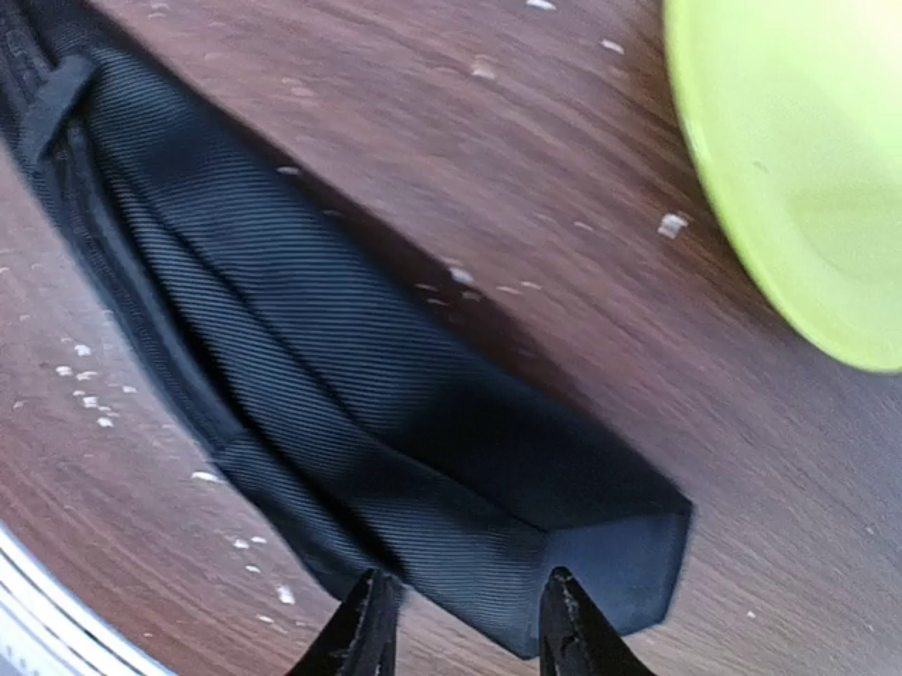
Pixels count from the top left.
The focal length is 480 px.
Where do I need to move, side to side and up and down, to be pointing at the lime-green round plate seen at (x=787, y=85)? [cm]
right: 9.2; up: 11.2

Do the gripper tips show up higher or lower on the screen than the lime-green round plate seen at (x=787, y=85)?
lower

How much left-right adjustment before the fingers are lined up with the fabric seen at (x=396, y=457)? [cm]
left: 1.8

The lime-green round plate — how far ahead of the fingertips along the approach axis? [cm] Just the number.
5.9

